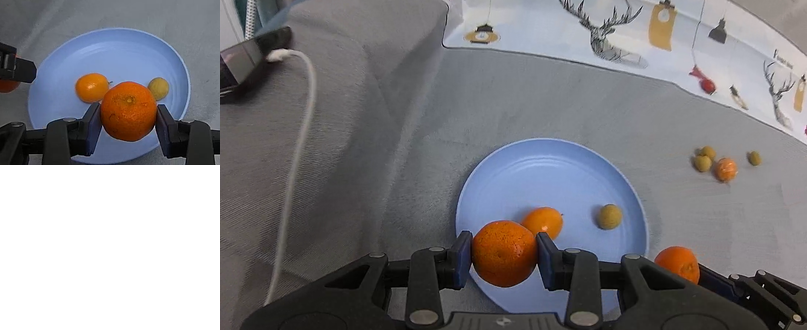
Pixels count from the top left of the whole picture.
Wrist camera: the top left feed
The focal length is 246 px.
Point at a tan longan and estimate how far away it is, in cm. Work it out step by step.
Location: (158, 89)
Edges: (153, 78), (165, 97)
Span in the image = √((165 - 153)² + (97 - 78)²) = 22 px
Actual span ≈ 2.6 cm
Distance from the camera = focal length × actual span / span in the image = 246 × 2.6 / 22 = 29.1 cm
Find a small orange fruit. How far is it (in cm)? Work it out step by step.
Location: (91, 87)
Edges: (75, 92), (109, 83)
Span in the image = √((109 - 75)² + (92 - 83)²) = 35 px
Actual span ≈ 4.0 cm
Distance from the camera = focal length × actual span / span in the image = 246 × 4.0 / 35 = 28.1 cm
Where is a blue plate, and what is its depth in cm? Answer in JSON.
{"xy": [118, 46], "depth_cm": 33.6}
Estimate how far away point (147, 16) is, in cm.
39.4
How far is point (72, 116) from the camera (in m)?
0.274
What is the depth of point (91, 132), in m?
0.101
